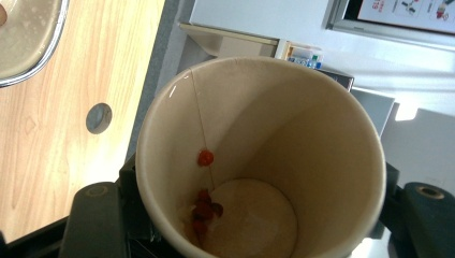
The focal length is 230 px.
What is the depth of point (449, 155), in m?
1.907
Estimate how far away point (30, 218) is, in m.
0.297
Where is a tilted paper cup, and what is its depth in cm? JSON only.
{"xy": [258, 161], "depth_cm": 14.0}
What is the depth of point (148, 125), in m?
0.074
